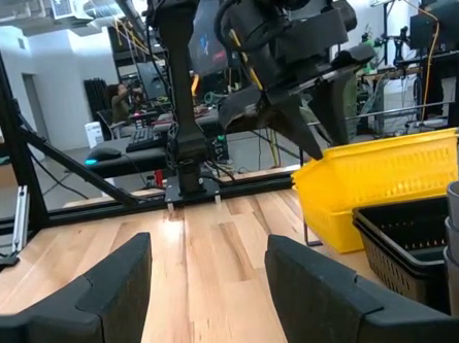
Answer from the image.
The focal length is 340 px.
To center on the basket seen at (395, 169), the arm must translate right.
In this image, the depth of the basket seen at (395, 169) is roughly 368 mm.
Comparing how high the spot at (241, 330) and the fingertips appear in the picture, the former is lower.
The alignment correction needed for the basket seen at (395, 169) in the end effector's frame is 224 mm right and 55 mm down.
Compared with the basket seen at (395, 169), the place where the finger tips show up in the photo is lower.
